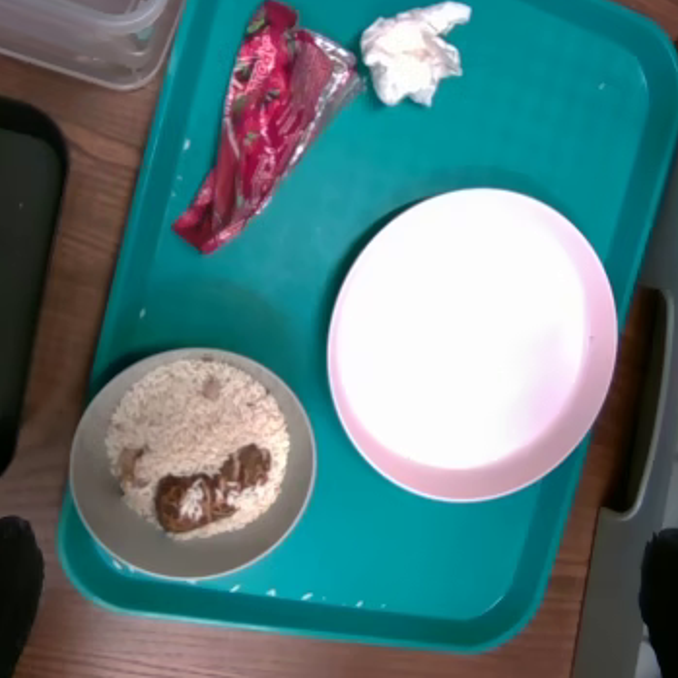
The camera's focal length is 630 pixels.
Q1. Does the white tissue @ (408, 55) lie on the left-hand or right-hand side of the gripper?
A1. right

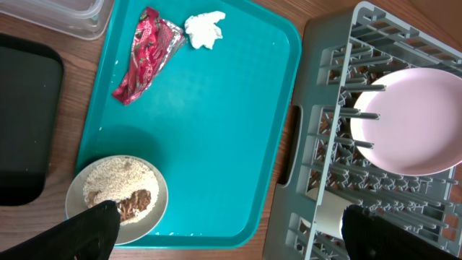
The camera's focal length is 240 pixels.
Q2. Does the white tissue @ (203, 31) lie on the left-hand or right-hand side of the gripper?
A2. left

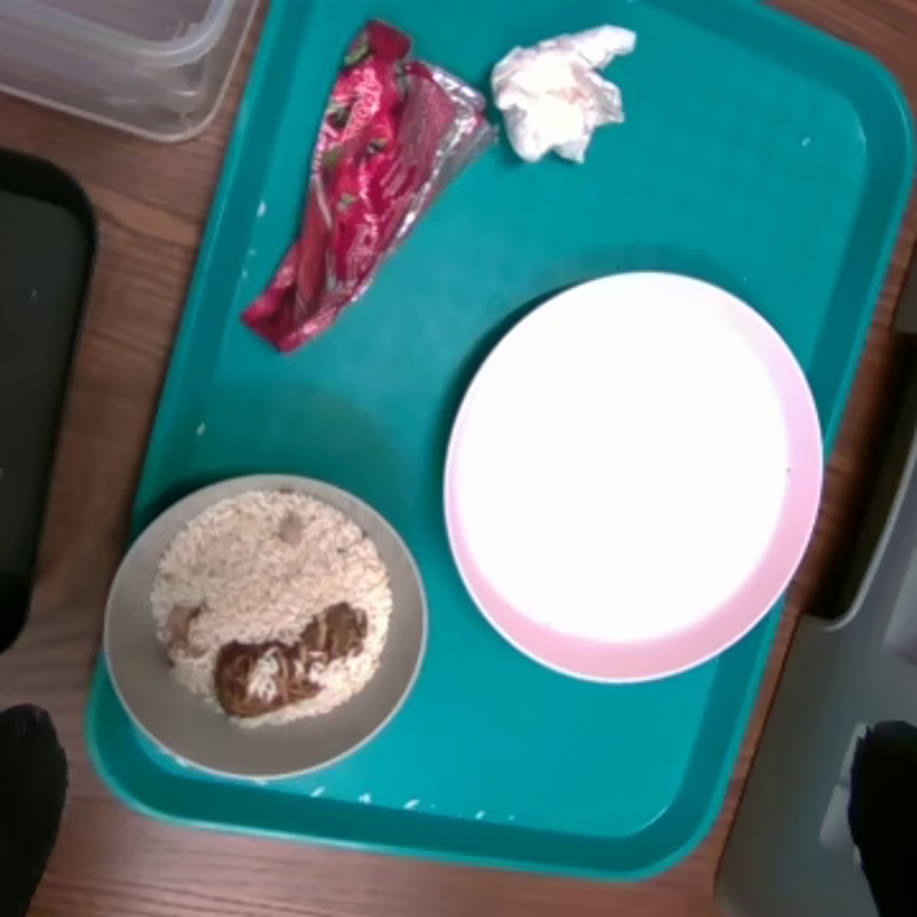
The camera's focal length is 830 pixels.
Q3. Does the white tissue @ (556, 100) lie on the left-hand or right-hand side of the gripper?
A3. right

